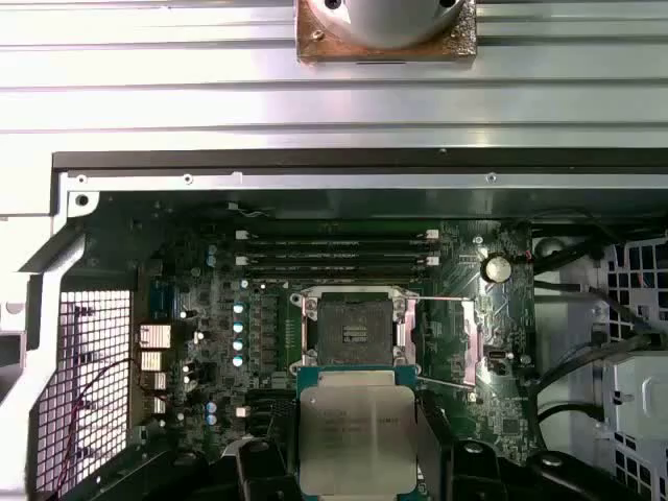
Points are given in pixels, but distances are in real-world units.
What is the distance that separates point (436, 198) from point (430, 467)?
0.173m

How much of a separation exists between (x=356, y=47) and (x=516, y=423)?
0.337 m

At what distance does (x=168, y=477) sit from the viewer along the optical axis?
9.7cm

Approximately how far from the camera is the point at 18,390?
0.194 m

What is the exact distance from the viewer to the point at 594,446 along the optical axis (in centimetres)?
33.3

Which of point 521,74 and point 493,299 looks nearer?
point 493,299

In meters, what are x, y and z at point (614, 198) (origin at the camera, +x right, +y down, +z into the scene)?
(0.181, -0.036, 0.263)

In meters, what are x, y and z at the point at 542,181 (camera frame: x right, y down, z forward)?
(0.094, -0.033, 0.184)

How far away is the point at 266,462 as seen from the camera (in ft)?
0.336

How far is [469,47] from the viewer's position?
35.4cm

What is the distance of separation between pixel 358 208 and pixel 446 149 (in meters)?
0.118

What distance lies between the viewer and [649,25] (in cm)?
35.9

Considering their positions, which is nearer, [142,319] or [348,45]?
[142,319]

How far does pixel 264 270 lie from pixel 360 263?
77mm

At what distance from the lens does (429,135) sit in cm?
36.5

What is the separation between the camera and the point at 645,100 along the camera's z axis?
356 mm

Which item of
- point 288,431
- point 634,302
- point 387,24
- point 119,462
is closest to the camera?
point 288,431

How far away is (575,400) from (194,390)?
308mm

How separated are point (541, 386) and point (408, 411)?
0.647 feet

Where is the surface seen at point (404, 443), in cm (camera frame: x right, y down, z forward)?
(2.6, 6.8, 14.9)

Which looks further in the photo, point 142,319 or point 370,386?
point 142,319

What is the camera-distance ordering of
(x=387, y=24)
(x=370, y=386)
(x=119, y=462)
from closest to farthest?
(x=370, y=386) → (x=119, y=462) → (x=387, y=24)

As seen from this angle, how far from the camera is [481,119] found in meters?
0.363
